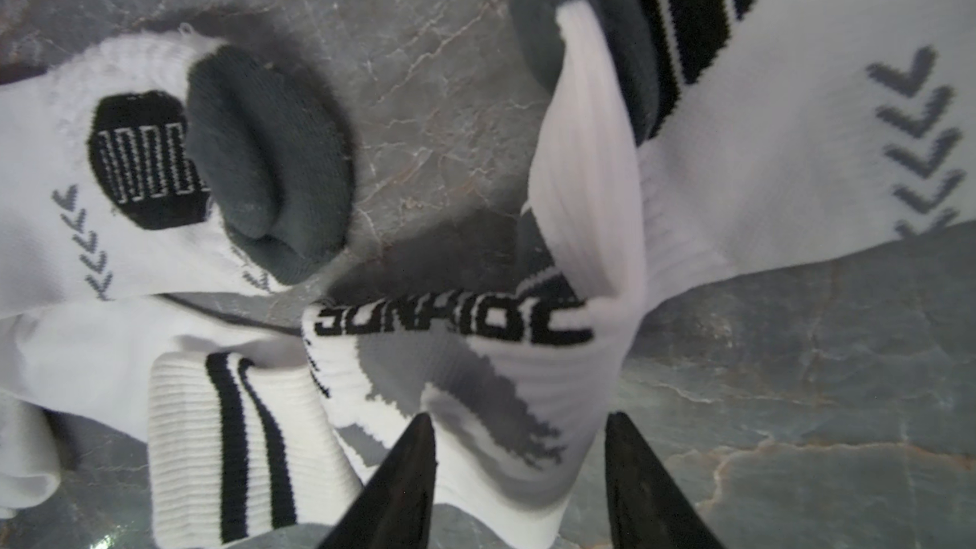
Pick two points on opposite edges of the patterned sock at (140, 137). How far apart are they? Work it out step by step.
True span ≈ 9.1 cm
Endpoints: (125, 36), (164, 292)
Apparent span = √((164 − 125)² + (292 − 36)²) = 259 px
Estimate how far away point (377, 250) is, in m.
0.14
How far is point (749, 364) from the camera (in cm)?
11.5
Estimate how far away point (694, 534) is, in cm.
6.3
